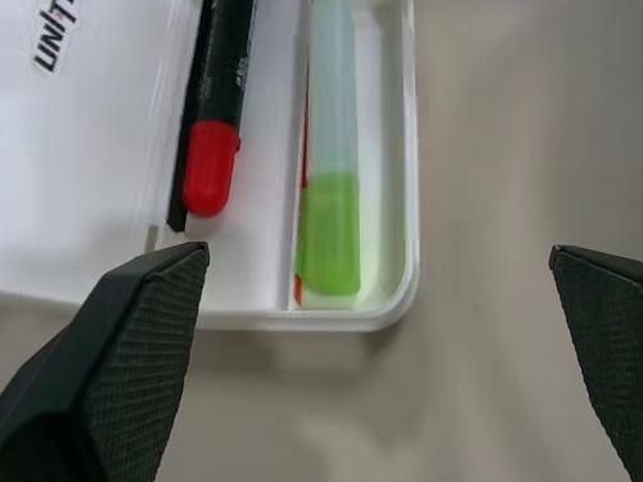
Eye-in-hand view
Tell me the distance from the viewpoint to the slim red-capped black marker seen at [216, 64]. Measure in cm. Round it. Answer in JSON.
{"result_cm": 17}

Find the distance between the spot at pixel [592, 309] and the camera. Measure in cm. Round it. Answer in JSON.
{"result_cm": 9}

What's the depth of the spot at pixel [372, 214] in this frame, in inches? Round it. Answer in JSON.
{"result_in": 7}

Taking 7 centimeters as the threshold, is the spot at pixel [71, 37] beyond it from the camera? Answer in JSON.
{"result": true}

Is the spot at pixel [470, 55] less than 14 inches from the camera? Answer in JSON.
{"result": true}

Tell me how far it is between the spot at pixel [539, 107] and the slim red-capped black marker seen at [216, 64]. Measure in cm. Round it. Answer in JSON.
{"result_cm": 12}

